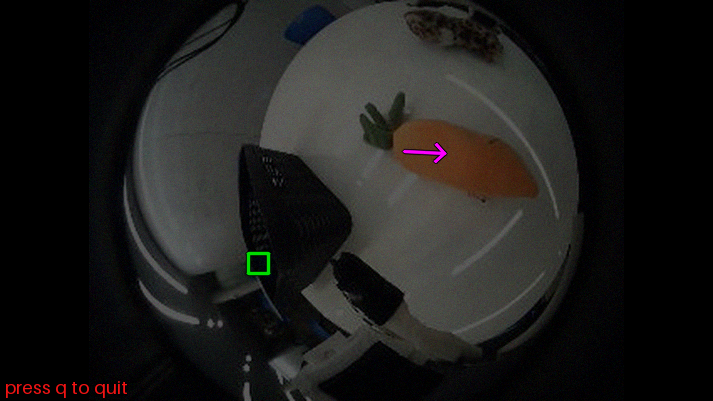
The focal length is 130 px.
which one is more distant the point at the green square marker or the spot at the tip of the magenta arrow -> The point at the green square marker.
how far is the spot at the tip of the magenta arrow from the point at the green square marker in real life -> 20.6 inches.
